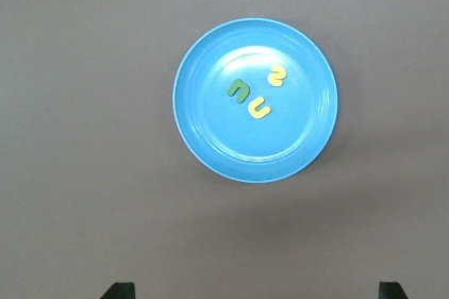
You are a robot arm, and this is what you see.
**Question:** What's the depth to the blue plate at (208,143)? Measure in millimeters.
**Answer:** 511

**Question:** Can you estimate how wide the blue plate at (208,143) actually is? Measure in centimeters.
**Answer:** 19.9

